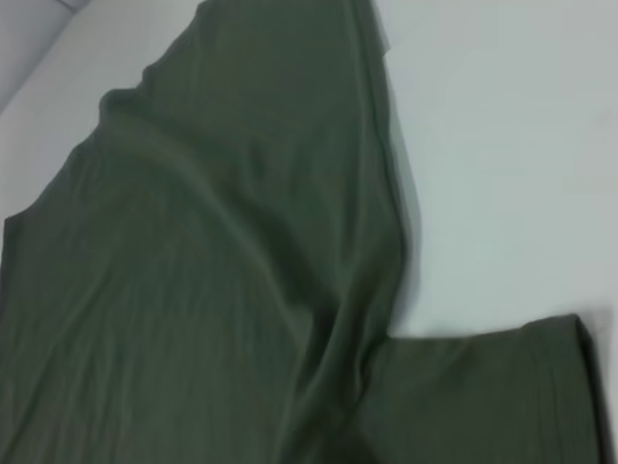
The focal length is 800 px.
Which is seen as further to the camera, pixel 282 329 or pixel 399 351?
pixel 282 329

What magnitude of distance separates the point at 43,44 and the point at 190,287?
30.05 inches

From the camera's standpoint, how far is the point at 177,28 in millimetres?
729

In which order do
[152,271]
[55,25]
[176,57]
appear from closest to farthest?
[152,271]
[176,57]
[55,25]

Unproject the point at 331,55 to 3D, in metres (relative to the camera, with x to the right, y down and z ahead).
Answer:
(0.013, -0.105, 0.480)

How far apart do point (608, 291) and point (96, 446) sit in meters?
0.345

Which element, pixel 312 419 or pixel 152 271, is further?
pixel 152 271

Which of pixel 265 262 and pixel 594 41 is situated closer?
pixel 594 41

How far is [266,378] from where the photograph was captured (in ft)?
1.265

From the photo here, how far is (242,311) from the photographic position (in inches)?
16.85

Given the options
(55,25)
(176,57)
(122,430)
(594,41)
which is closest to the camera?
(594,41)

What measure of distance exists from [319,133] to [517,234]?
0.171 metres

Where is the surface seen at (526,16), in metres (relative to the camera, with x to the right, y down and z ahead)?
(0.096, -0.095, 0.358)

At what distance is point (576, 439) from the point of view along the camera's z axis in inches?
9.77

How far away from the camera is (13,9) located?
3.567 ft

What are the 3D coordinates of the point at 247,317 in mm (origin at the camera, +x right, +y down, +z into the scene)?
(-32, 45, 422)

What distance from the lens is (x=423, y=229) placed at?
1.141ft

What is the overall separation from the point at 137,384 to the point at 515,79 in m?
0.287

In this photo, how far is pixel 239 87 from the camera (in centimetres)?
56.4

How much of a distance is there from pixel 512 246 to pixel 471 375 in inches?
2.04

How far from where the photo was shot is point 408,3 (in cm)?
43.9

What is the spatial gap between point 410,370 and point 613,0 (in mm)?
166

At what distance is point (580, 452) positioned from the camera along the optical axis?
9.67 inches
